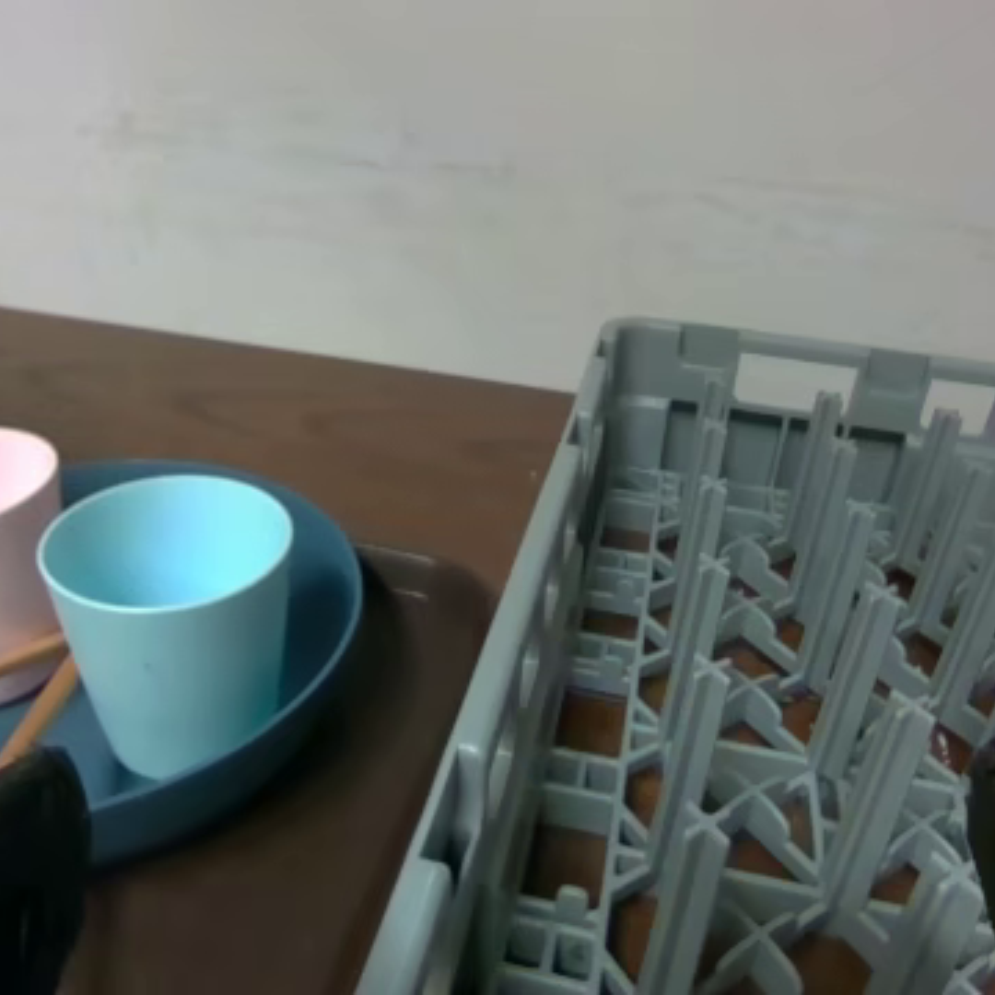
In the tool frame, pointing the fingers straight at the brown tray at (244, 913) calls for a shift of 3.1 inches left and 6.1 inches down.
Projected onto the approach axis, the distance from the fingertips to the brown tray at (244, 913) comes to 4.7 inches.
